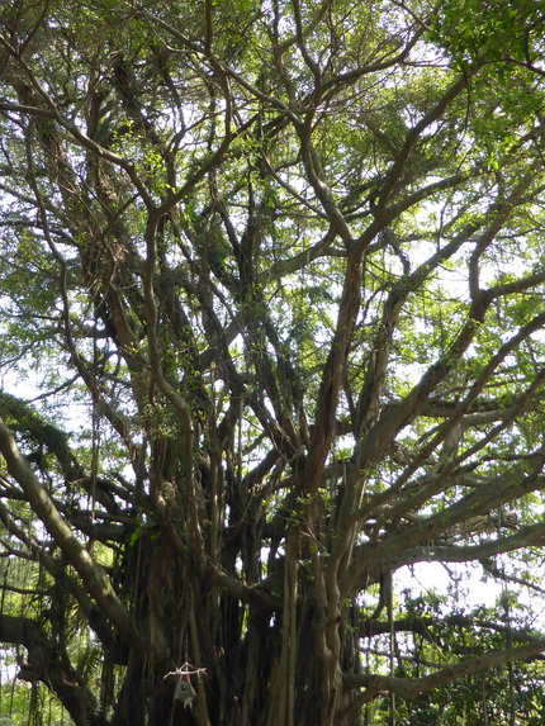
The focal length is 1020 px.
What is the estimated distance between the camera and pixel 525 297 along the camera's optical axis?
5354 millimetres

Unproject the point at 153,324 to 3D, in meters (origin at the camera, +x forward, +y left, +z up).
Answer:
(3.97, 0.47, 0.15)

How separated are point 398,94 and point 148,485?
7.85ft

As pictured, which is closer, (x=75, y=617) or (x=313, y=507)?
(x=313, y=507)

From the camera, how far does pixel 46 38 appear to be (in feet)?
14.4

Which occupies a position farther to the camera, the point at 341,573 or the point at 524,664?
the point at 524,664

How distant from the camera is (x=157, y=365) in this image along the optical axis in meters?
4.07

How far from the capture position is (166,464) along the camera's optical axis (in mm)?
5053

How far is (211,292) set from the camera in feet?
17.8

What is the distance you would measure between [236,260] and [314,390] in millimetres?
859

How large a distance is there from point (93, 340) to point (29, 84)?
1.73m

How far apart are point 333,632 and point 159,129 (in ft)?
9.00

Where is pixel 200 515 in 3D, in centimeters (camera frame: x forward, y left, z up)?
(507, 36, -75)

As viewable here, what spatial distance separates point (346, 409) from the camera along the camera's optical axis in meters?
5.66

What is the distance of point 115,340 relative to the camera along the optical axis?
5180 millimetres

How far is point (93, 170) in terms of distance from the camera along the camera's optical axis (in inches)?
185

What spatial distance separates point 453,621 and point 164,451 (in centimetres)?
217

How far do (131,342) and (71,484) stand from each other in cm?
96

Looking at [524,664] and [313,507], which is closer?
[313,507]

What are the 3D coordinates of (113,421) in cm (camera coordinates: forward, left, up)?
(481, 75, -27)

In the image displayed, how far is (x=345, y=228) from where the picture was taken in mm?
4125
